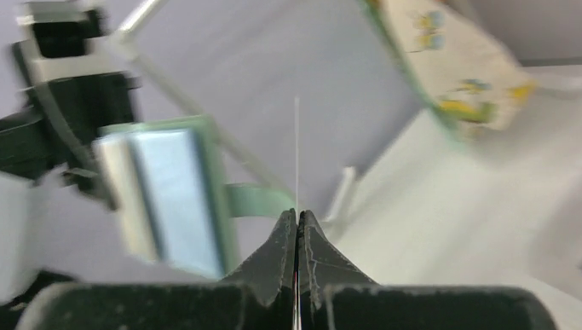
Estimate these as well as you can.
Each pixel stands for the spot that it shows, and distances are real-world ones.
The distance of point (x=242, y=88) from point (x=333, y=251) is about 732 mm.
The distance of point (x=5, y=158) from point (x=435, y=47) is about 492 mm.
The distance of point (x=158, y=177) from point (x=242, y=83) is about 588 mm.
Between point (x=158, y=177) and point (x=294, y=55), the lens is nearest to point (x=158, y=177).
The range offset of point (x=435, y=47) beyond point (x=333, y=251) is 336 mm.
Measured from the camera, point (x=242, y=88) is 797 mm away.
